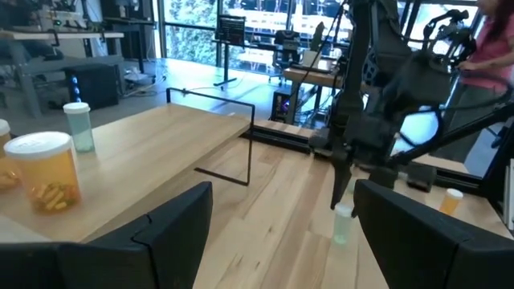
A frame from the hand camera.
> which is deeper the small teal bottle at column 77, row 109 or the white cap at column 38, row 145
small teal bottle
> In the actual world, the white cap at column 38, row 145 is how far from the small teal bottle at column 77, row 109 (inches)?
4.6
